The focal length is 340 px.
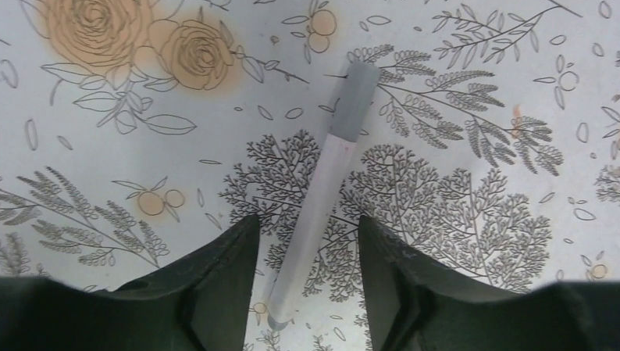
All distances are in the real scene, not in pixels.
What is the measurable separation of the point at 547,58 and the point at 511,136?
0.113 ft

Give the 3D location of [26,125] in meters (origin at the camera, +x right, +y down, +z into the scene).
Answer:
(-0.119, -0.021, 0.142)

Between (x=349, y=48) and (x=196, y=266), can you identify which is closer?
(x=196, y=266)

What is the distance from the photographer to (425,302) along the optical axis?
2.39 inches

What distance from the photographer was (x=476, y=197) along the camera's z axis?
15.0cm

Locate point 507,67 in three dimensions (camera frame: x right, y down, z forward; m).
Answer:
(0.083, -0.045, 0.138)

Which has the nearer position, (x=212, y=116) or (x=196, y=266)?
(x=196, y=266)

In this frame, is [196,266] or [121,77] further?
[121,77]

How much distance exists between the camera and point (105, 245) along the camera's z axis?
0.153 metres

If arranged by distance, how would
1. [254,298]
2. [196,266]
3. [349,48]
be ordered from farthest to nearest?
[254,298], [349,48], [196,266]

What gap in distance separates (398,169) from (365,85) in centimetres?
3.9

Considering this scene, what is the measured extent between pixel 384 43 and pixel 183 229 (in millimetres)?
118

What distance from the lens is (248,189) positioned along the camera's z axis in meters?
0.148

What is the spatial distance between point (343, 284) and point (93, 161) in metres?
0.124

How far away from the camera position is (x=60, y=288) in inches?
1.46

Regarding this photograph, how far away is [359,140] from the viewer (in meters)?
0.144

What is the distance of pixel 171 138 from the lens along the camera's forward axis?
0.471ft

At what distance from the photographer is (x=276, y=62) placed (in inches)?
5.40

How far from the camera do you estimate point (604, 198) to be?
0.151 m

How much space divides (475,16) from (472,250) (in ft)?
0.335

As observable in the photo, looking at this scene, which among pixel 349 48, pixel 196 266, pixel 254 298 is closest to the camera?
pixel 196 266

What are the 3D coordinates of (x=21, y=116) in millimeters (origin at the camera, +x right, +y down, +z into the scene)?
(-120, -25, 141)
